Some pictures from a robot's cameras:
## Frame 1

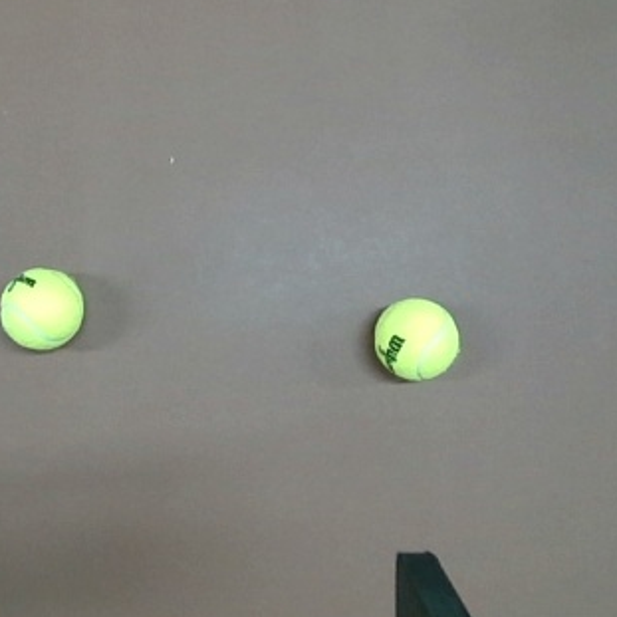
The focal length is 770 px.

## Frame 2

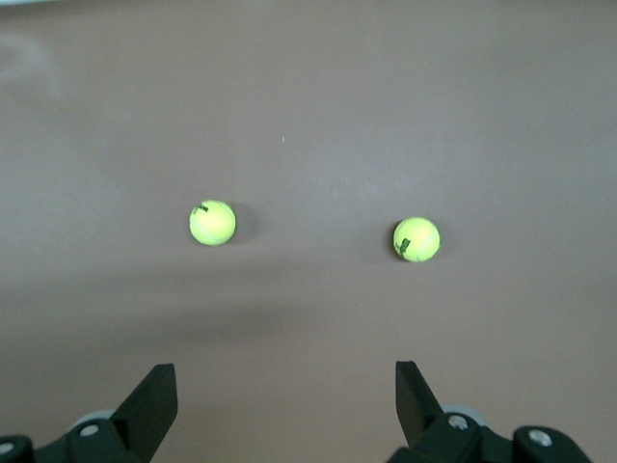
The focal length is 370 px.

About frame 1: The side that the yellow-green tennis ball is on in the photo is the left.
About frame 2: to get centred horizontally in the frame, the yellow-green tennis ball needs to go left.
